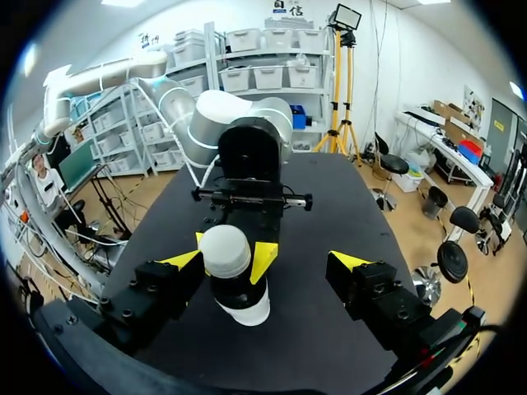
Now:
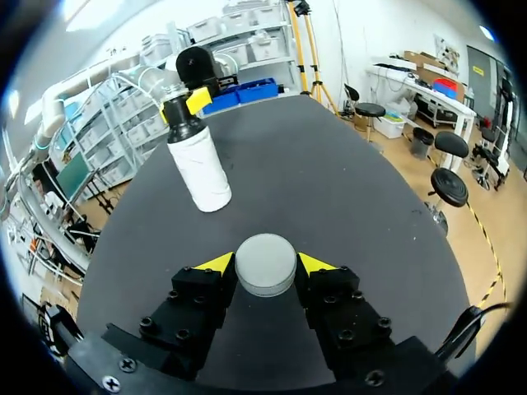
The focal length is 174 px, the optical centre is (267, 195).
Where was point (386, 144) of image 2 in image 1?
[400, 198]
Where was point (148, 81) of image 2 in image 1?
[171, 107]
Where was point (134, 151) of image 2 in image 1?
[146, 148]
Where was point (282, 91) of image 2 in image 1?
[310, 124]
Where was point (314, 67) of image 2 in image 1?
[346, 104]
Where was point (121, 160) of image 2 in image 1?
[130, 153]
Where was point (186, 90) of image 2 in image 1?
[249, 258]
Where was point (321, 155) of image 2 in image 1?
hidden
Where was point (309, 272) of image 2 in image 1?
on the gripper
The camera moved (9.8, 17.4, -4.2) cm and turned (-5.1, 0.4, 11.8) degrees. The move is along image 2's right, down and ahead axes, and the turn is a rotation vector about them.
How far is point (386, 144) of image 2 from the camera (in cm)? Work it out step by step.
Match in image 1: (400, 198)
Lens distortion: too large to triangulate
Depth by eye ≈ 161.1 cm
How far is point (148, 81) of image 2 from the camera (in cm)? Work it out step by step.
Match in image 1: (171, 107)
Lens distortion: too large to triangulate
Depth by eye ≈ 36.9 cm
